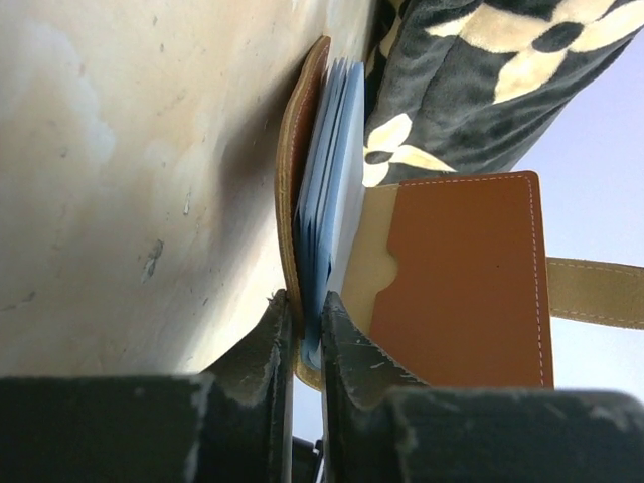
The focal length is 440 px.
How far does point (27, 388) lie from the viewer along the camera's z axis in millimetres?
32

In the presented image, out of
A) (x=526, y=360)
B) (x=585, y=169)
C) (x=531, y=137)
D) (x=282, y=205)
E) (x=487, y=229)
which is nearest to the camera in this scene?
(x=282, y=205)

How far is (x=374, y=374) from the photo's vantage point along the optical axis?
77 mm

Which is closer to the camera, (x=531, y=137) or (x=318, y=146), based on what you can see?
(x=318, y=146)

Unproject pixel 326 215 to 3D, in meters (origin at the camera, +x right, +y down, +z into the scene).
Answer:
(0.001, -0.008, 0.130)

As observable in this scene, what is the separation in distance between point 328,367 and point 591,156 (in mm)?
785

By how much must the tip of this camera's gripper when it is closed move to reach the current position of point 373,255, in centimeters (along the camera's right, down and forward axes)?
(2.6, -1.4, 2.9)

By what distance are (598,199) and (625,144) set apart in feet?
0.32

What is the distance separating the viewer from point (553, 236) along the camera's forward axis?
0.72 metres

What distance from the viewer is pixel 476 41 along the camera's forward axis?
0.30 meters

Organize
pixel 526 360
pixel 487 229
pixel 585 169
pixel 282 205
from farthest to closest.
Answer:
1. pixel 585 169
2. pixel 487 229
3. pixel 526 360
4. pixel 282 205

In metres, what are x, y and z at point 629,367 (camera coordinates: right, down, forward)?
(0.477, 0.196, 0.684)

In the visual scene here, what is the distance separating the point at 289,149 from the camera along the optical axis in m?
0.12

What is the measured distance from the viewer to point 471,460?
0.098 feet

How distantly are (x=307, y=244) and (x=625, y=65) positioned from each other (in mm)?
819

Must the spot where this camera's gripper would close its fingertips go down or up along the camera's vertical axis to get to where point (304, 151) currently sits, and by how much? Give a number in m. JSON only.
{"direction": "up", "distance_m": 0.048}

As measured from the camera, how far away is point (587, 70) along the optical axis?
1.079 ft

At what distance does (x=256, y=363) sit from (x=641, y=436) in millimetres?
62

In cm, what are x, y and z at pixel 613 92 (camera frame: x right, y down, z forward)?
(47.3, -24.3, 71.5)

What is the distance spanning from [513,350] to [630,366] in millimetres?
694

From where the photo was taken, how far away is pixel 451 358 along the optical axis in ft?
0.49

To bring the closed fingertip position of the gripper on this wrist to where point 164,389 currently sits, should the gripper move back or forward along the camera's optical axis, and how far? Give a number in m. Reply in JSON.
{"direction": "back", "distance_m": 0.117}

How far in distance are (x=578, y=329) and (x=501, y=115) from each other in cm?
48.5

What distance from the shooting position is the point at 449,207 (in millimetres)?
179

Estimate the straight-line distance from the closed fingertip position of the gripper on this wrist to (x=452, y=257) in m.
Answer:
0.06

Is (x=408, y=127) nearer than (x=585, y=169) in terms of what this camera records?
Yes

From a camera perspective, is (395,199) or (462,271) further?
(395,199)
